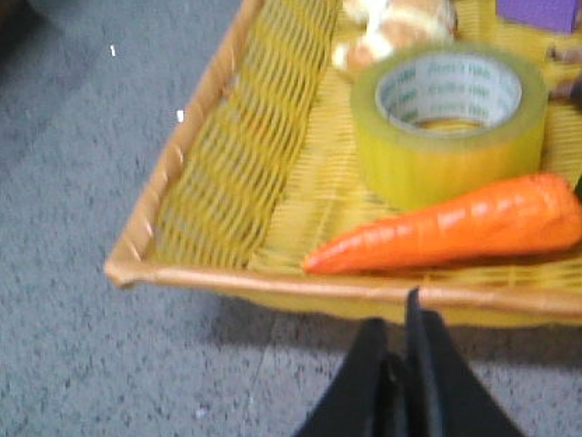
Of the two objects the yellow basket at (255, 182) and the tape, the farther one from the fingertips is the tape.
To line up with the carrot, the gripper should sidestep right.
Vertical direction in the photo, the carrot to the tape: up.
